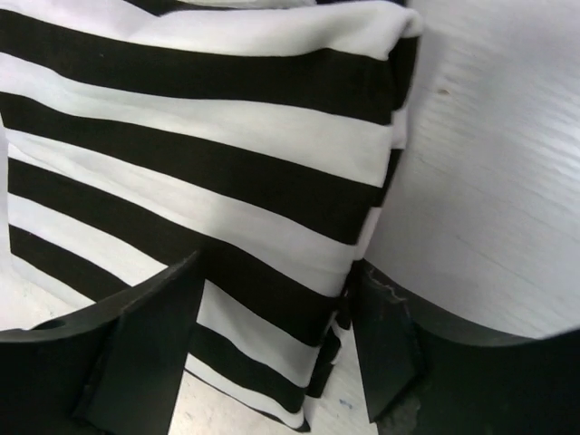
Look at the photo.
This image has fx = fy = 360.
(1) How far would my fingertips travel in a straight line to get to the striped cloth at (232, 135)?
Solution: Approximately 5.4 cm.
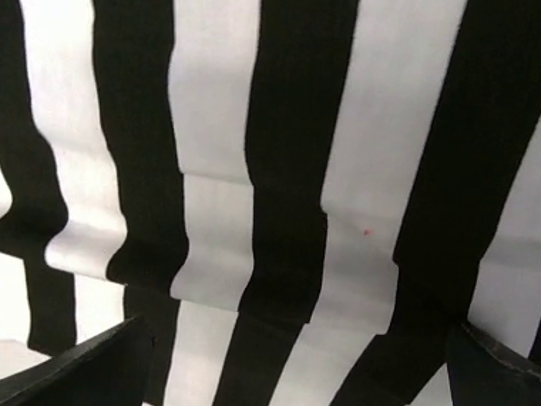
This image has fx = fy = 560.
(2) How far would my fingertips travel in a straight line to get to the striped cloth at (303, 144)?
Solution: Approximately 5.1 cm.
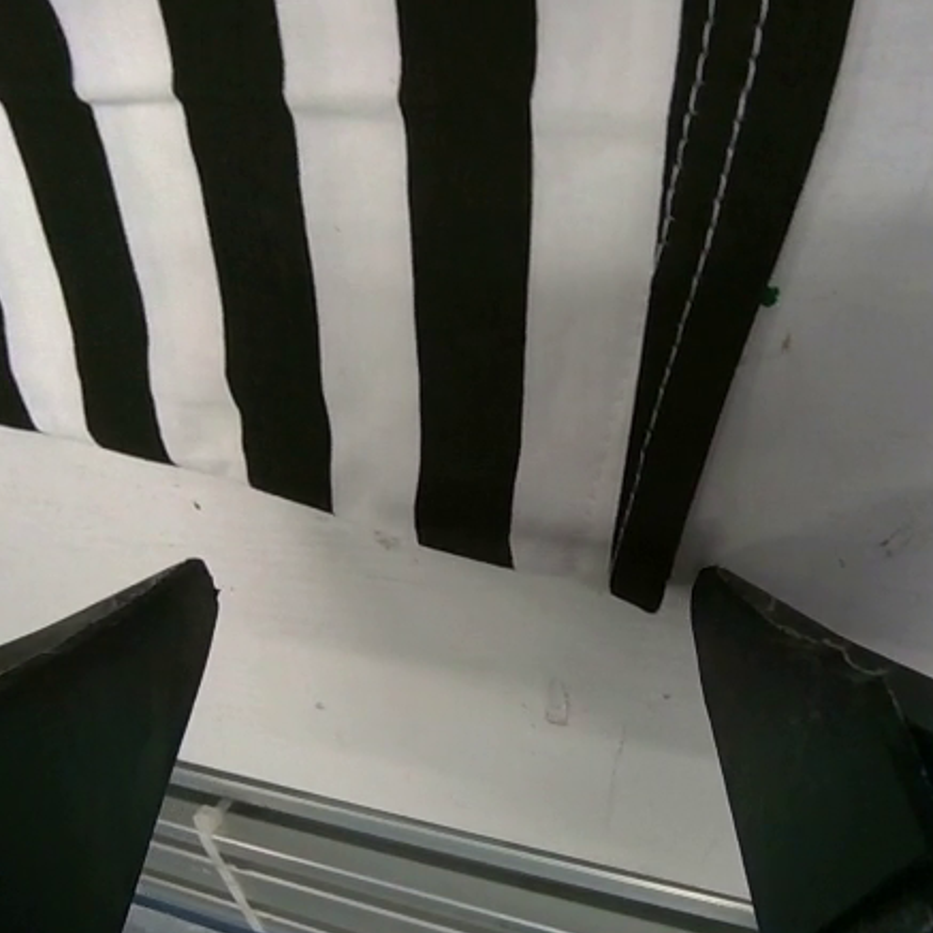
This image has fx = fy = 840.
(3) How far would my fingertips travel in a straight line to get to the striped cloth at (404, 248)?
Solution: Approximately 5.9 cm.
